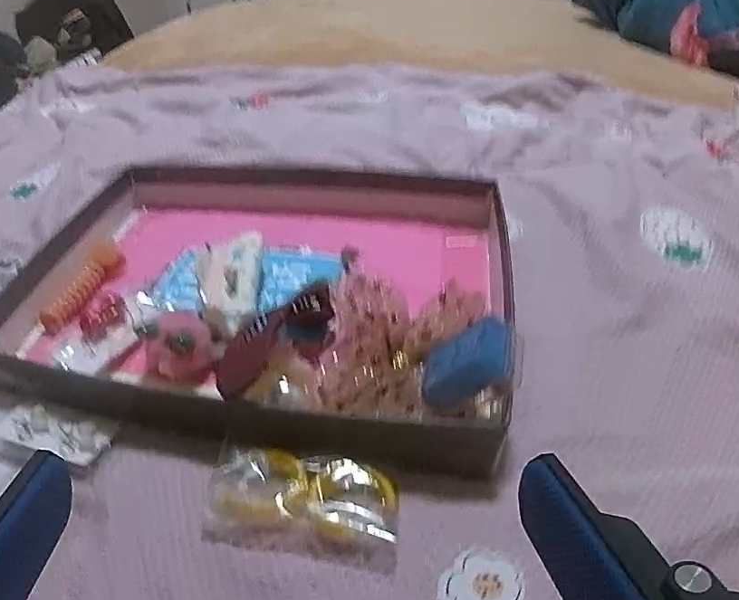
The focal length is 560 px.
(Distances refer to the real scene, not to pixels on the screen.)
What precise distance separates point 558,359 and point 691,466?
0.097 meters

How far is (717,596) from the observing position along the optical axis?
0.060m

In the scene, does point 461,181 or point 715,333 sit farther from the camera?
point 461,181

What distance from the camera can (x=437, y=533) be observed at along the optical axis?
22.2 centimetres

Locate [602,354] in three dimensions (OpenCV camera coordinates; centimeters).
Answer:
(13.4, 3.0, 29.7)

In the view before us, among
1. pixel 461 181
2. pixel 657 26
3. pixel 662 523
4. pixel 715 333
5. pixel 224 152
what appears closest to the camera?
pixel 662 523

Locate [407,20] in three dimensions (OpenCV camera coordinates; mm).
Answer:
(98, -614, 1118)

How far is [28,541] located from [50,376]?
0.678 ft

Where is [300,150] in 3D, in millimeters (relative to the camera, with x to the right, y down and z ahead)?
(-62, -138, 498)

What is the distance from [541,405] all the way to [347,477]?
109mm

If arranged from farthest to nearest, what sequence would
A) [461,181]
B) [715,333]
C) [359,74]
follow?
[359,74] > [461,181] > [715,333]

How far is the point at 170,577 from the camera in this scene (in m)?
0.198

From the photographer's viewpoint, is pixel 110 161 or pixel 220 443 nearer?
pixel 220 443

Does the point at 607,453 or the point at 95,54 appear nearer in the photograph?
the point at 607,453

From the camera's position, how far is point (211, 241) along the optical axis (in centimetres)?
40.4

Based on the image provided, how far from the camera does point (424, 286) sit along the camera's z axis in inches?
14.11

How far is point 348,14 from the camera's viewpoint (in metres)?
1.203

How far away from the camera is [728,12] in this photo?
82.2cm

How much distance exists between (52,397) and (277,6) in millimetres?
1412

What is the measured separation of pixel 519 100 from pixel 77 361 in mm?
533

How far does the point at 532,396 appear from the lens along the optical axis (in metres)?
0.280

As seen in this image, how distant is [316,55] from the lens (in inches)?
34.29

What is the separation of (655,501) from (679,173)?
0.360 m
